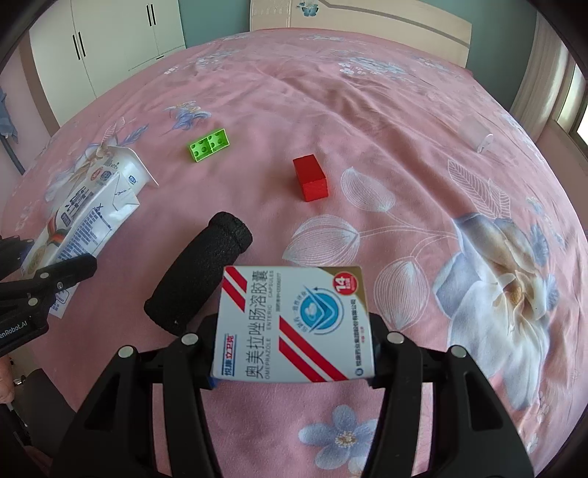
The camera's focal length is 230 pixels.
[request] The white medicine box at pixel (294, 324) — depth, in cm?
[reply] About 7.1 cm.
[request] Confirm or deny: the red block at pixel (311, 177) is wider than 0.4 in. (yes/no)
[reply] Yes.
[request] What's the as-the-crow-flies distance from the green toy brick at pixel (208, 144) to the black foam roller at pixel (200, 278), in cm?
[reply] About 16.6 cm.
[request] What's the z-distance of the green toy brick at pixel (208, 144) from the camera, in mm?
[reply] About 223 mm.
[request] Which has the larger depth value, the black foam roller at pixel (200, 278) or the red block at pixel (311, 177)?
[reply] The red block.
